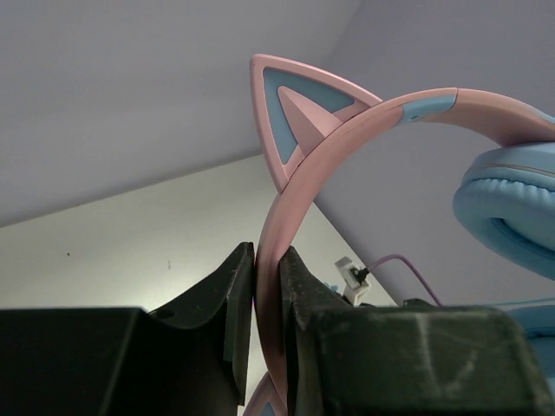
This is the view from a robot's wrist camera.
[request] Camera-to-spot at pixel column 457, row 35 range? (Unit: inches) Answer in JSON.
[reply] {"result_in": 24.0}
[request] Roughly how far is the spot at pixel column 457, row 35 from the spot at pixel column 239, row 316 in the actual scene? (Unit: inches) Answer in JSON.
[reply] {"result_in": 27.8}
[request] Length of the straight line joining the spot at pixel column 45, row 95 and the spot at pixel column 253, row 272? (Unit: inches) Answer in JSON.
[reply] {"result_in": 18.5}
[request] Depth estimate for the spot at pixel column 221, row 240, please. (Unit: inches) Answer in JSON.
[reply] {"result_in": 29.6}
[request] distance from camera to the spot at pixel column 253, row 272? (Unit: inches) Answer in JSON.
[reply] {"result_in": 5.1}
